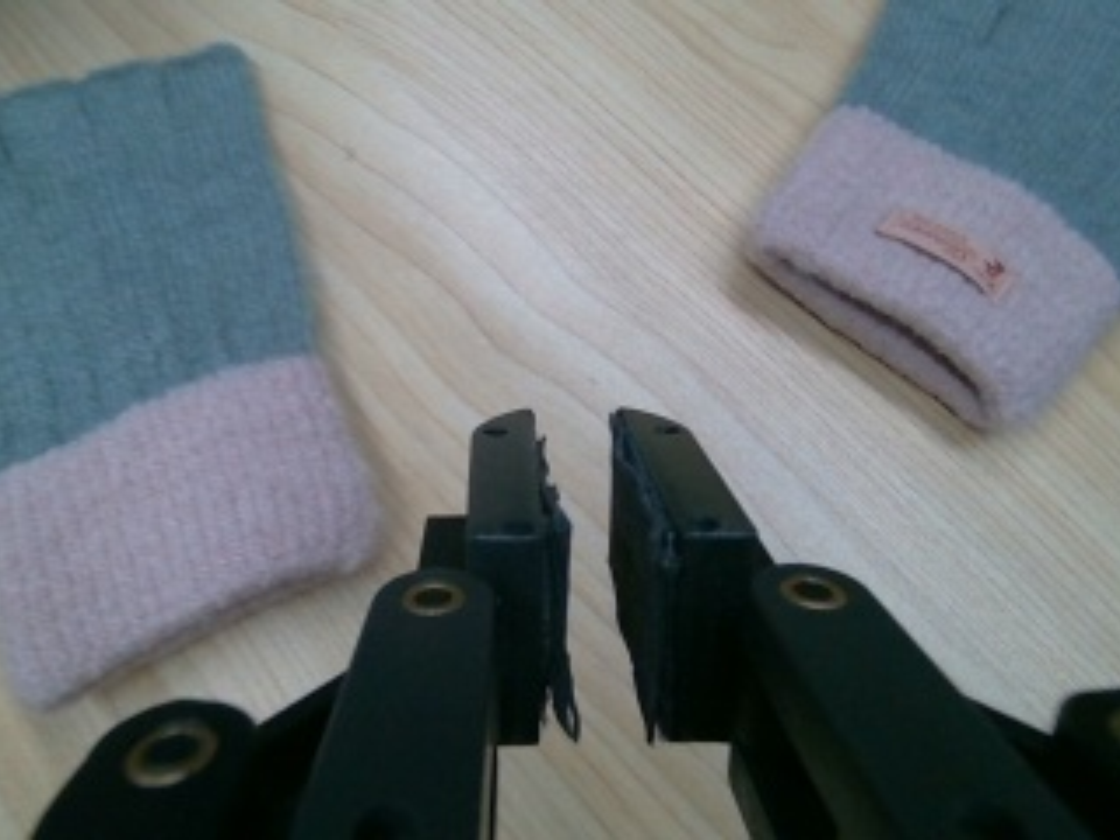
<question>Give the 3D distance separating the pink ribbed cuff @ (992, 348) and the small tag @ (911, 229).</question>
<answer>3.5 centimetres</answer>
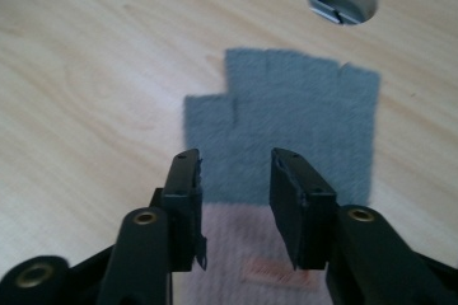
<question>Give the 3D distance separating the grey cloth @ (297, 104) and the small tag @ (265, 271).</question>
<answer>10.4 centimetres</answer>
